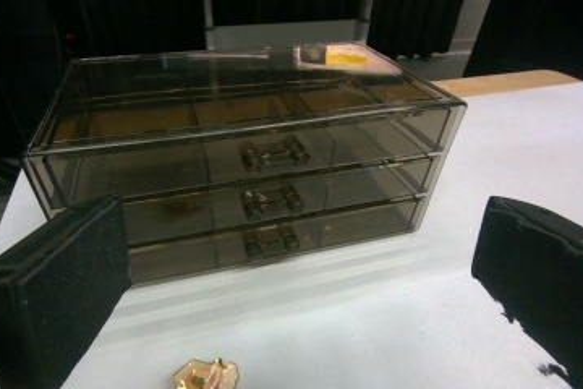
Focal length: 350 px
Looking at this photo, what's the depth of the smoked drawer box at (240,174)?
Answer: ~19.3 centimetres
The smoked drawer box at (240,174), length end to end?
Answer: ~23.4 centimetres
